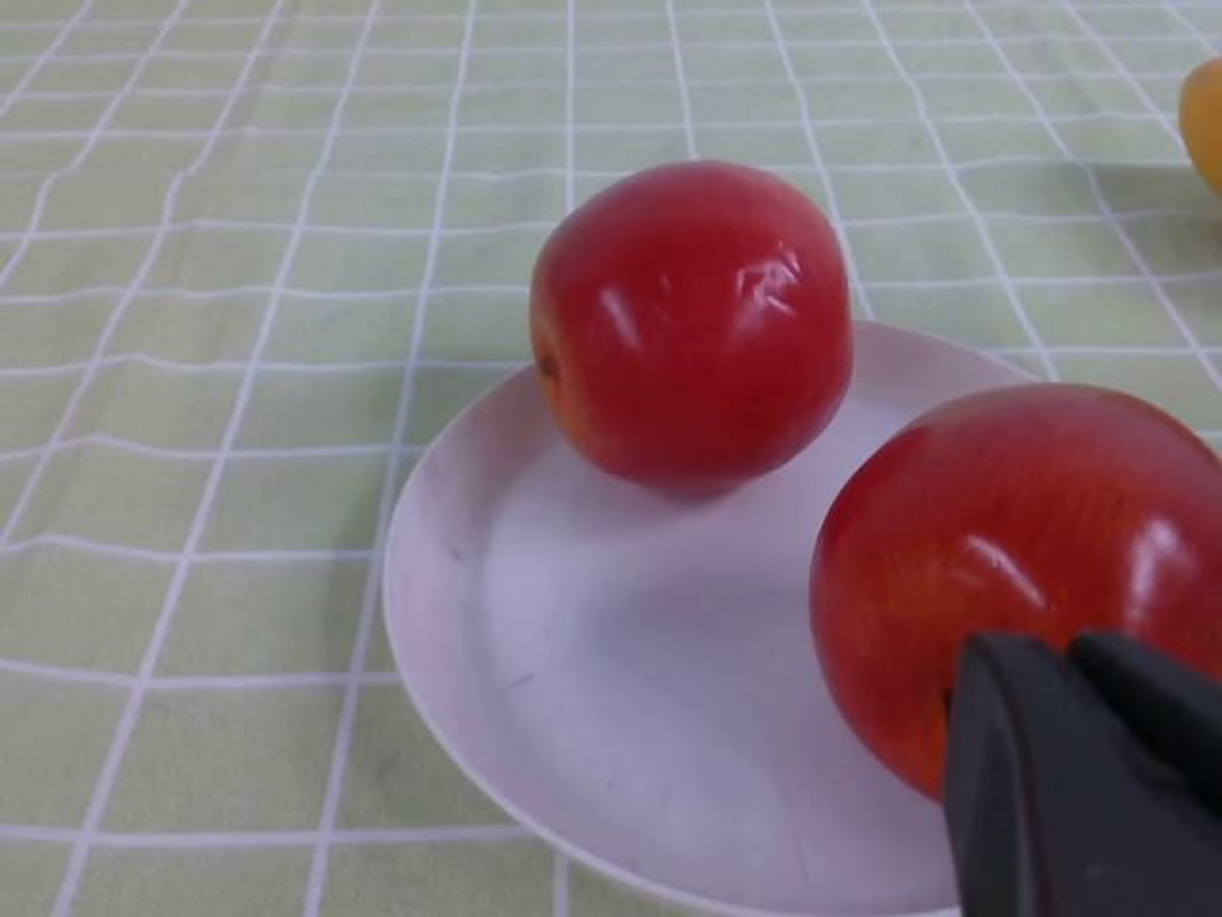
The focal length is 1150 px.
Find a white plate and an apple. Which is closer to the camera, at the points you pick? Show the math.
White plate: pixel (600, 639), depth ~ 27.1 cm
Apple: pixel (694, 323), depth ~ 24.5 cm
Compare the depths: 24.5 < 27.1
Closer to the camera: apple
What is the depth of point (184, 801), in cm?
24.4
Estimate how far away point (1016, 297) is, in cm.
37.6
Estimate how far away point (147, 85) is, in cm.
50.8
